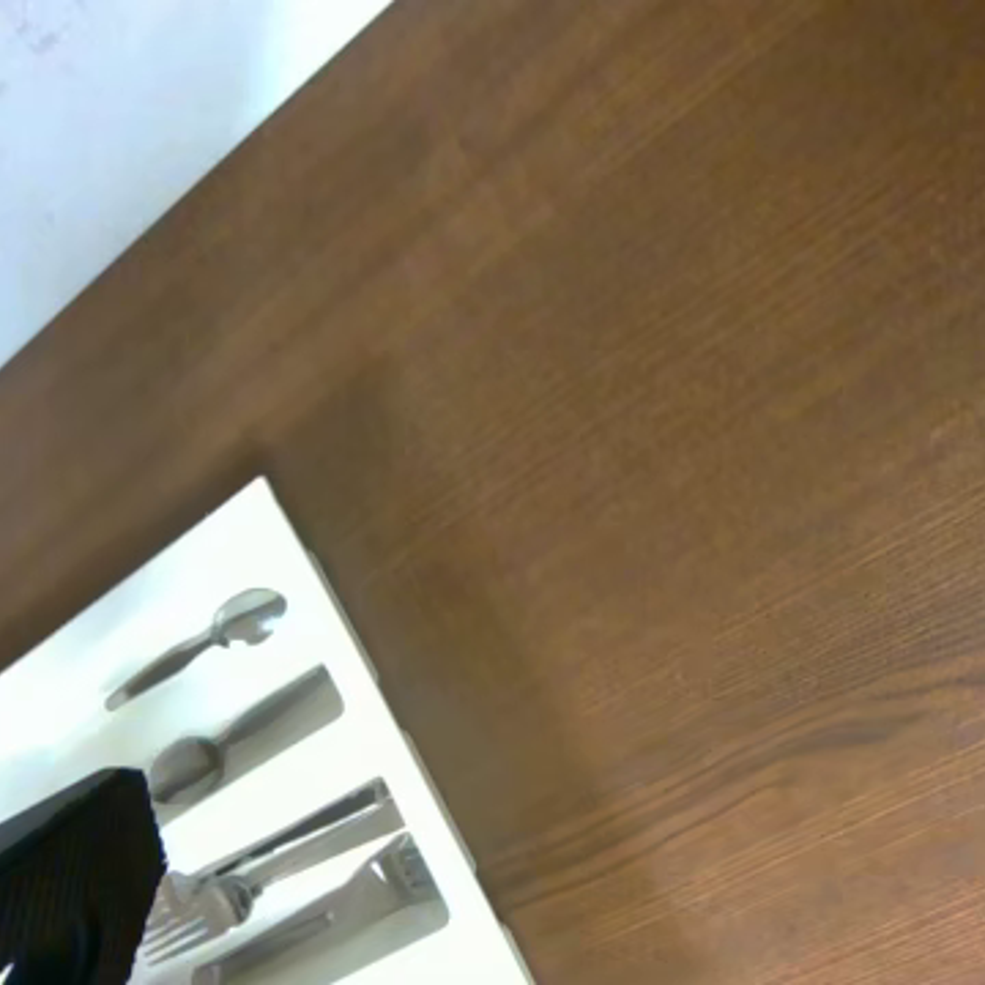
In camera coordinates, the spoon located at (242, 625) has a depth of 466 millimeters.
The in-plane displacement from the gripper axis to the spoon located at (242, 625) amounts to 176 millimeters to the left and 187 millimeters down.
